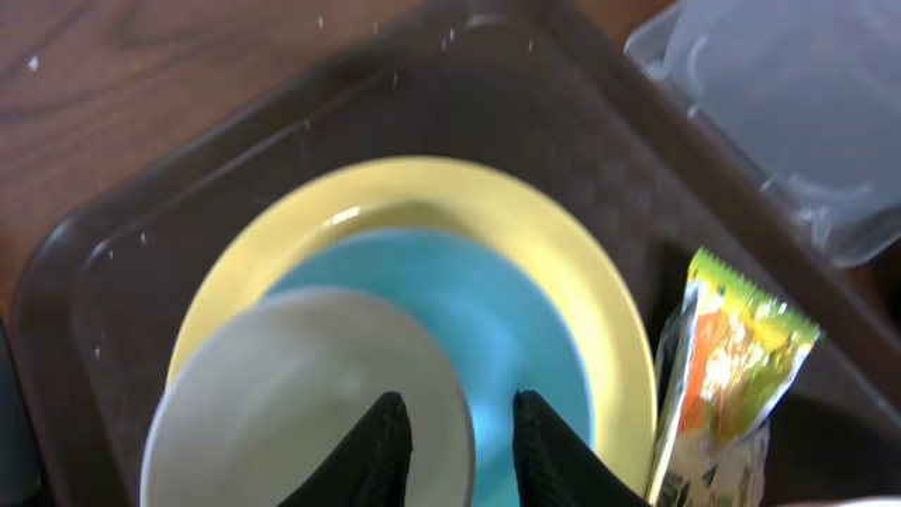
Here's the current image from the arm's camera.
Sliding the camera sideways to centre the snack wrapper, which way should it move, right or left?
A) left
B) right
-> B)
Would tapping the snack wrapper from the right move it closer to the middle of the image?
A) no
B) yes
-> B)
